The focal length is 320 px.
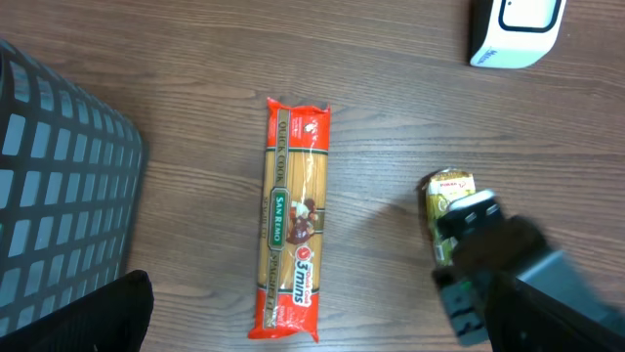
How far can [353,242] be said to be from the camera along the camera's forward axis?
1.446ft

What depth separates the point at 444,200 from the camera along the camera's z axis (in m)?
0.408

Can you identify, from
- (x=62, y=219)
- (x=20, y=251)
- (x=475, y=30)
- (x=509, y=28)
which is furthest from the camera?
(x=475, y=30)

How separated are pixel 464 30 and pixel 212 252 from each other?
0.479 m

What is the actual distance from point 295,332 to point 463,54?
0.447 metres

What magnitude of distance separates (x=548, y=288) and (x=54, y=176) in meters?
0.359

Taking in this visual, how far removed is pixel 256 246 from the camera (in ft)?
1.435

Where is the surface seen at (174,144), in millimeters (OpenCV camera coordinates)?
(-196, -46, 442)

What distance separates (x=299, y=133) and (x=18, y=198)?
10.89 inches

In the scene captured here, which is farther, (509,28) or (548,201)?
(548,201)

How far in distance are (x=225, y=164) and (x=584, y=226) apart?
1.701ft

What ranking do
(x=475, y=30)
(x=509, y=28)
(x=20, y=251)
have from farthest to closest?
(x=475, y=30) → (x=509, y=28) → (x=20, y=251)

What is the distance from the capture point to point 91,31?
447mm

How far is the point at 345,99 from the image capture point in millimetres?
450

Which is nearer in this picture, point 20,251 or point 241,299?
point 20,251

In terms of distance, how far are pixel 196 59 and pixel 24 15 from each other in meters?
0.251

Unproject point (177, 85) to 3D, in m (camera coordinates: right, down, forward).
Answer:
(-0.194, -0.129, 0.446)

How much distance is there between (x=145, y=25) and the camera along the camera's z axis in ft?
1.473

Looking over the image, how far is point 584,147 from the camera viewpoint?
45.4cm

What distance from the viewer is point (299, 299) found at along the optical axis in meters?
0.396

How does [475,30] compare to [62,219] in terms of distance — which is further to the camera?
[475,30]

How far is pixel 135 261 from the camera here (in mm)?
434

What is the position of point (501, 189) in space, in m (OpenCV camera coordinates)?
(0.266, 0.017, 0.449)
